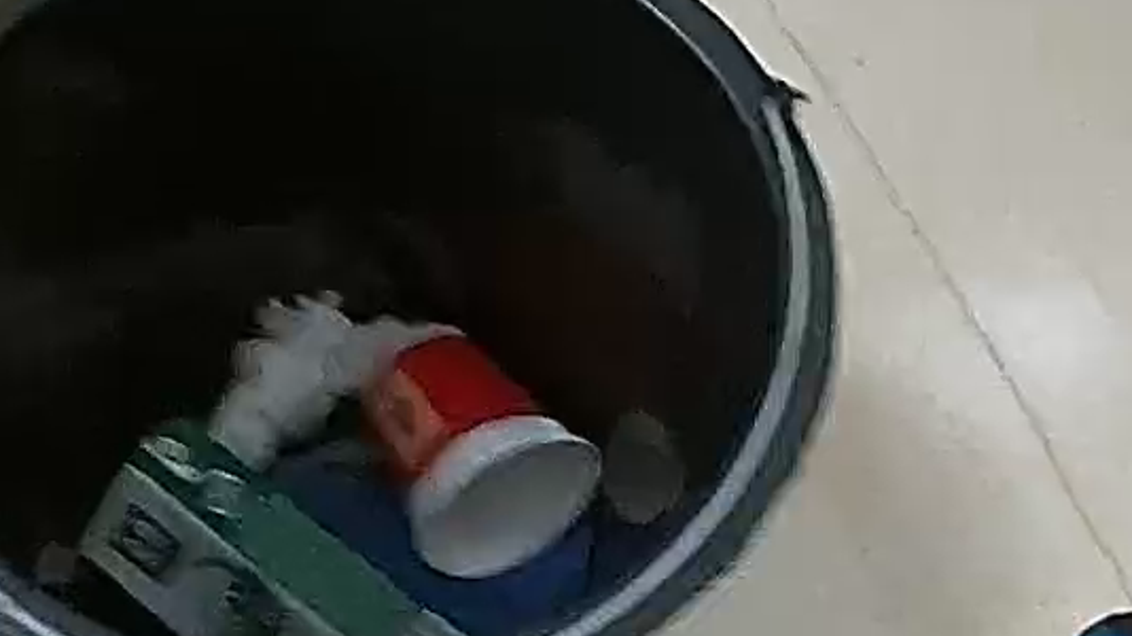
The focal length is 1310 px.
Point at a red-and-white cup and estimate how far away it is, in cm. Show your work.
Pixel: (490, 469)
Endpoints: (372, 384), (555, 542)
Apparent size = sqrt((555 - 372)^2 + (542 - 384)^2) = 242 px
Physical size: about 9.1 cm
Distance from the camera = focal length * physical size / apparent size = 1310 * 9.1 / 242 = 49.3 cm
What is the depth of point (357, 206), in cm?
47.5
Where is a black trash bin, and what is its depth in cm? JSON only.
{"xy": [395, 96], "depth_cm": 42.7}
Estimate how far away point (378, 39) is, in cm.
40.5
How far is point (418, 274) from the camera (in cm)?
50.5
